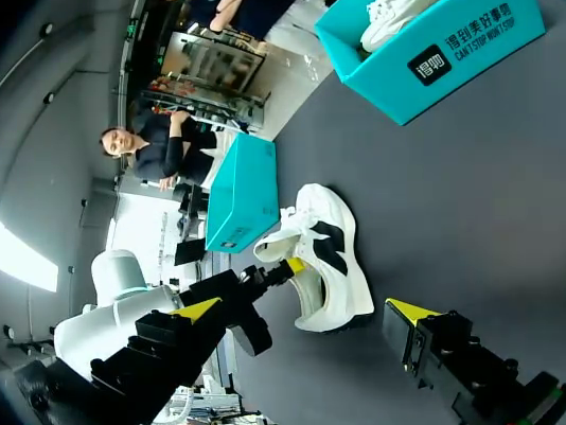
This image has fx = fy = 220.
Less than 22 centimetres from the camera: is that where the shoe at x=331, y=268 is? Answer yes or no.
No.

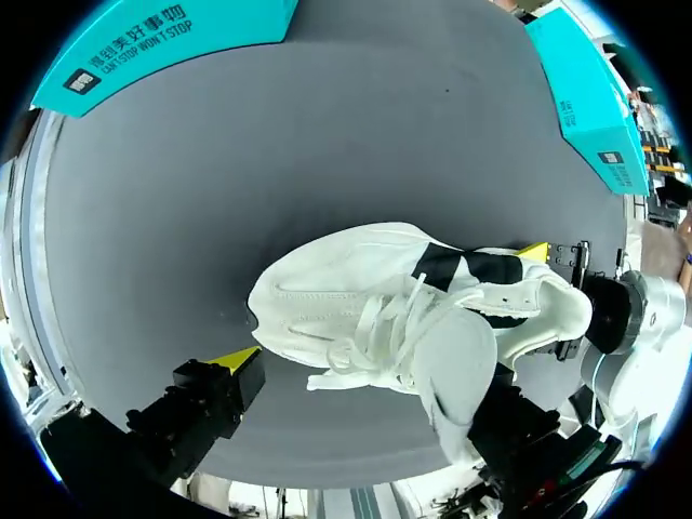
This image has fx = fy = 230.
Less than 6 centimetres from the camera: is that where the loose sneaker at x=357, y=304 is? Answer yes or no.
No.

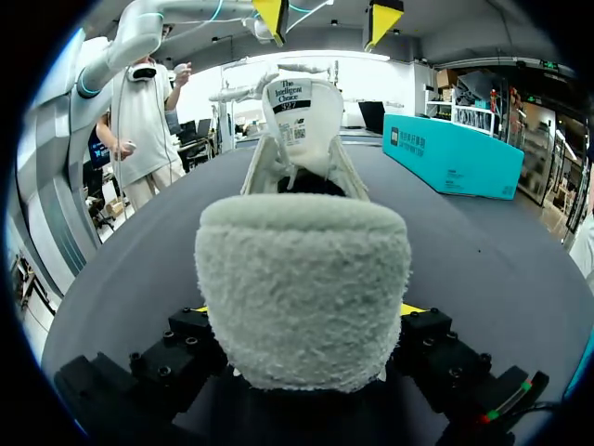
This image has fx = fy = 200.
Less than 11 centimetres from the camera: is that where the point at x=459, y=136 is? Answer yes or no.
No.

